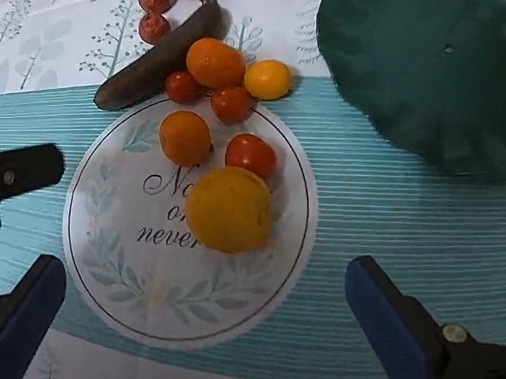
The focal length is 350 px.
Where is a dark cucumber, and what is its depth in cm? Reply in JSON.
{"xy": [144, 76], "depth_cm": 28.5}
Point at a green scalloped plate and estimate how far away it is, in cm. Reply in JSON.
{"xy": [436, 50], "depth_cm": 24.2}
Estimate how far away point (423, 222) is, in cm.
20.5
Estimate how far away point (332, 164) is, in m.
0.240
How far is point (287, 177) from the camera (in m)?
0.246
